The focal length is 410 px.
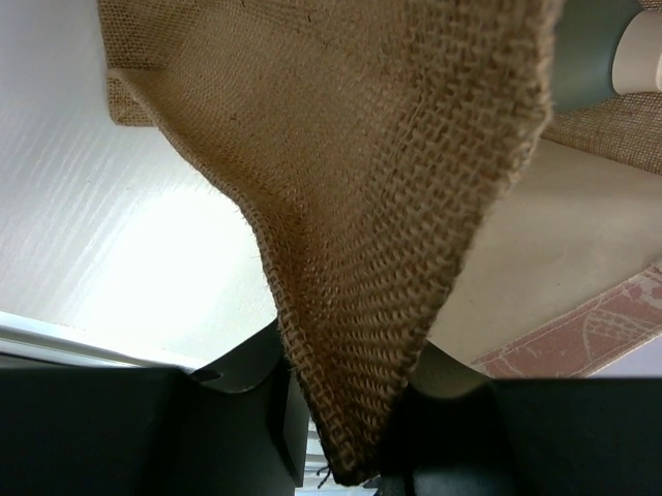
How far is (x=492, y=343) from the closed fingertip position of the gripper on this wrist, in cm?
7.2

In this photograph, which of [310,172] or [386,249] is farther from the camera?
[310,172]

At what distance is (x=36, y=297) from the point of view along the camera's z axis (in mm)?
246

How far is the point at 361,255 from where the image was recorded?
0.282 feet

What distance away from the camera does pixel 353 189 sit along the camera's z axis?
0.299 ft

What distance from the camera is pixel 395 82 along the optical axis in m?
0.08

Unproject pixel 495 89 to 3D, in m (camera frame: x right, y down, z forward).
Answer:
(0.025, -0.025, 0.062)

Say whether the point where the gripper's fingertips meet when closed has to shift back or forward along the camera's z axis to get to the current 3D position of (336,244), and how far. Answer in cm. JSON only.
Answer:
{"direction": "back", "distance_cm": 5.5}

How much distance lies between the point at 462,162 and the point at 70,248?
0.842 feet

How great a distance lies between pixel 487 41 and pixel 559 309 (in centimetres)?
15.9

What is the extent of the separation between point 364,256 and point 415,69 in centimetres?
3.7

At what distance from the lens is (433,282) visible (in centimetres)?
7.0

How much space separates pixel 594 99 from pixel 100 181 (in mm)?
317

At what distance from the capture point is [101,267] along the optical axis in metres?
0.26

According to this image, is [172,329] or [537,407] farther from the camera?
[172,329]

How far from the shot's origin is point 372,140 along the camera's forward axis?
0.09 metres

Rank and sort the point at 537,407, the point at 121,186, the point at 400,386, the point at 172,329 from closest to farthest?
the point at 537,407 < the point at 400,386 < the point at 121,186 < the point at 172,329

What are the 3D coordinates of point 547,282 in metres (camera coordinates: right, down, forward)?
(0.103, 0.016, 0.195)

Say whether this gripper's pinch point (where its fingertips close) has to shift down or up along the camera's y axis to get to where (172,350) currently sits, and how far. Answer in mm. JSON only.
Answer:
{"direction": "down", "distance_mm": 60}

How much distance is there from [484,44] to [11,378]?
0.07m

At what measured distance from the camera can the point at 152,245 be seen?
0.27 m

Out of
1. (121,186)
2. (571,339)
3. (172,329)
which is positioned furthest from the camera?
(172,329)

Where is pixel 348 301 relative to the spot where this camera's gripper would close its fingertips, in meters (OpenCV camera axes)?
(0.002, -0.008, -0.061)

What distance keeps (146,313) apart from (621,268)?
29.6 cm

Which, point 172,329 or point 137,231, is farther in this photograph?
point 172,329

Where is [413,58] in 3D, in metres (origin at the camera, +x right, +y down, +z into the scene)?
(0.014, -0.036, 0.075)

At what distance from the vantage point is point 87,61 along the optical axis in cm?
21.4
